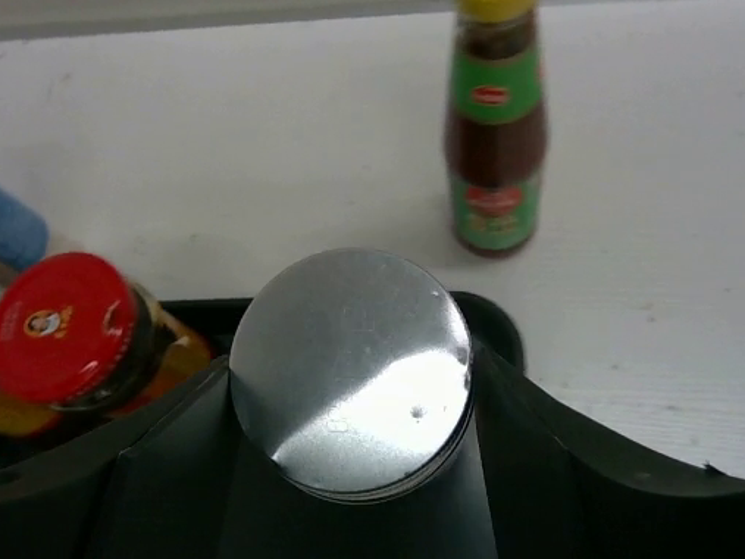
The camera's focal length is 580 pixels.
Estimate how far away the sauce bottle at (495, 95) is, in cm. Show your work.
Physical size ≈ 4.0 cm
Endpoints: (448, 95), (542, 95)
Size in pixels = 542 − 448 = 94 px
Distance = focal length × physical size / size in pixels = 580 × 4.0 / 94 = 24.7 cm
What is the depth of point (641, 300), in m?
0.335
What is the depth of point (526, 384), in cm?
11.6
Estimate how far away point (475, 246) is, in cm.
35.0
